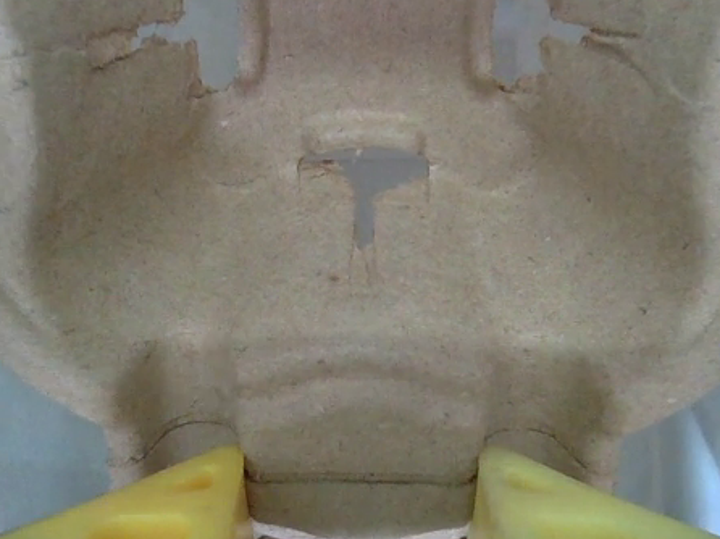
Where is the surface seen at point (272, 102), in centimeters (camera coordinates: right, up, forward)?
(-1.5, 2.9, 10.9)

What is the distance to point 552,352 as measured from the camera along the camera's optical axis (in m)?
0.096

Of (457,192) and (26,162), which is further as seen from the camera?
(457,192)

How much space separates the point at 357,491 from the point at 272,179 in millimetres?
52

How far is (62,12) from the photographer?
0.077m

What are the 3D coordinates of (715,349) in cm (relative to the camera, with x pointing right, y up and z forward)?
(5.2, -1.2, 9.2)

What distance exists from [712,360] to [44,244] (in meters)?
0.098

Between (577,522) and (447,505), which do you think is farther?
(447,505)

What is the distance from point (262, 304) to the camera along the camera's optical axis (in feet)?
0.315

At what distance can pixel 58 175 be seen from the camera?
0.085 m

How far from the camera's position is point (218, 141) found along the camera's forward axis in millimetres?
109

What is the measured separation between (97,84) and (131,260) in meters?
0.027

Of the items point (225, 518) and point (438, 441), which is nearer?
point (225, 518)

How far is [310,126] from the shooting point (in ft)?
0.356

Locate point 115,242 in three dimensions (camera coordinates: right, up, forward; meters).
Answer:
(-0.038, 0.004, 0.098)

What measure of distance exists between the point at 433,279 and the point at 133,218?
0.048 m

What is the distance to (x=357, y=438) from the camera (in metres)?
0.094

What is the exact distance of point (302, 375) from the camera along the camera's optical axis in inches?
3.70

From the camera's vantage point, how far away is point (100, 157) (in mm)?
93

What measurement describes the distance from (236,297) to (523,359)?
0.146 ft
